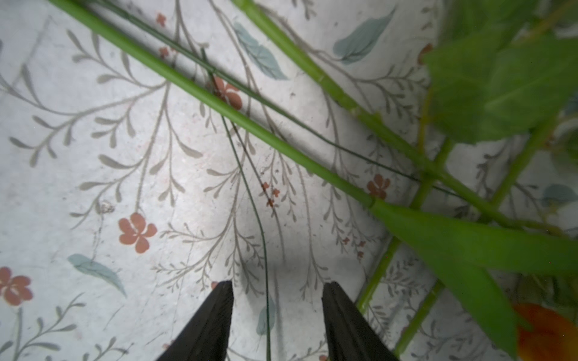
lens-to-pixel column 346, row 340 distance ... 6.2 cm
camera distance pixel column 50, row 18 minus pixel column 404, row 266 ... -4.9 cm
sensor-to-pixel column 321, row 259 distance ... 11.4 cm
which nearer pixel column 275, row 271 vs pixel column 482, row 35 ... pixel column 482, row 35
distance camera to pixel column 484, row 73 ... 7.7 cm
